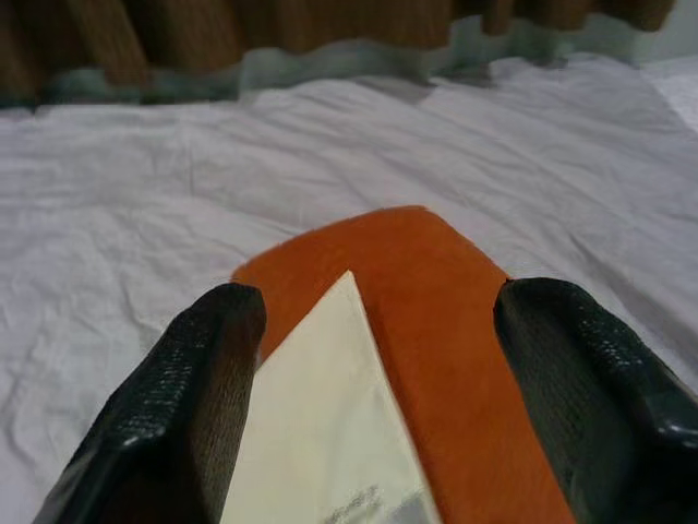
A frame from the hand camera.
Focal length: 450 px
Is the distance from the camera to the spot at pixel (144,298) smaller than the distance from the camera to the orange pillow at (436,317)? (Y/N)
N

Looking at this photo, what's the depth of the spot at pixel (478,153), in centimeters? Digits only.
64.9

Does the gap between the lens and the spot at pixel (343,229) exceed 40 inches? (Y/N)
N

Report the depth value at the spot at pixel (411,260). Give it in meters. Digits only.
0.348

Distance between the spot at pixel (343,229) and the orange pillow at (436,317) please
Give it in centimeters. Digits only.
17.8

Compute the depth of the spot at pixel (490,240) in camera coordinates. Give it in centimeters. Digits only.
51.8

